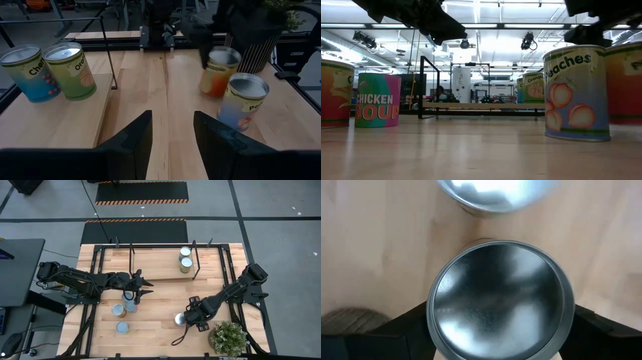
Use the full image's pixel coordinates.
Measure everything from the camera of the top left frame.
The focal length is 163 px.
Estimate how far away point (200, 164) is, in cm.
27.4
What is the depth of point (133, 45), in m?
0.581
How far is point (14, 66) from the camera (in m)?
0.271
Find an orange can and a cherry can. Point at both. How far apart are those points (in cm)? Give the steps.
Orange can: pixel (70, 70), depth ≈ 28.6 cm
Cherry can: pixel (25, 72), depth ≈ 28.3 cm
Offset across the image ≈ 7.9 cm
Depth offset = 28.6 - 28.3 = 0.3 cm
Straight-line distance = √(offset across the image² + depth offset²) = √(7.9² + 0.3²) = 7.9 cm
